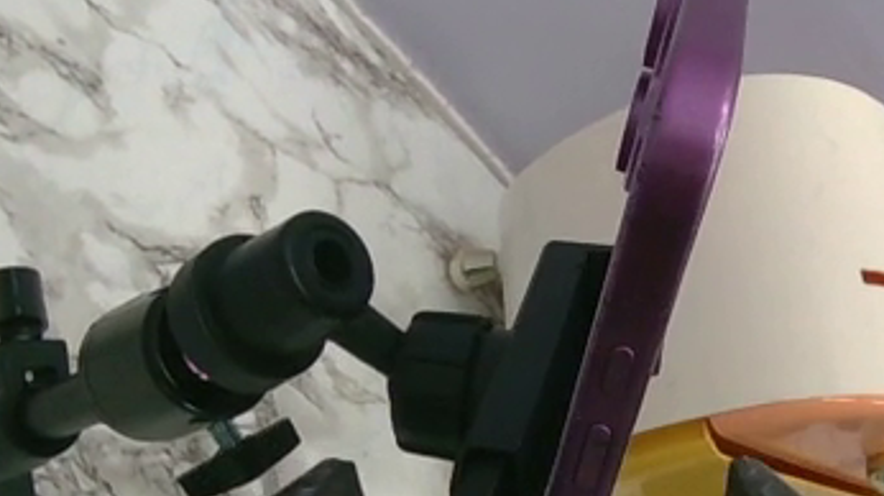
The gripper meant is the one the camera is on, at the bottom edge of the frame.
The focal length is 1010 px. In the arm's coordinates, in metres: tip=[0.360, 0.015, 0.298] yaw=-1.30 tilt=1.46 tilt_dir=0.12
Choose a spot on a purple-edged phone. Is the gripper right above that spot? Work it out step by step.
Purple-edged phone: pixel (657, 216)
Going straight down, the gripper lands at: (543, 482)
Offset right in the image ≈ -0.038 m, after correcting for the viewing angle (in raw pixels, the point is right of the landing spot)
Offset up in the image ≈ 0.005 m
Image right, in the arm's axes = (cos(yaw), sin(yaw)) = (cos(-1.30), sin(-1.30)) = (0.267, -0.964)
Image up, in the arm's axes = (-sin(yaw), cos(yaw)) = (0.964, 0.267)
Move = offset right * image right + offset up * image up = -0.038 * (0.267, -0.964) + 0.005 * (0.964, 0.267) = (-0.005, 0.038) m
New position = tip + move = (0.360, 0.015) + (-0.005, 0.038) = (0.355, 0.053) m
Length of the move = sqrt((-0.005)^2 + 0.038^2) = 0.038 m
Lined up (within 0.02 m)? 0.038 >= 0.02, so no
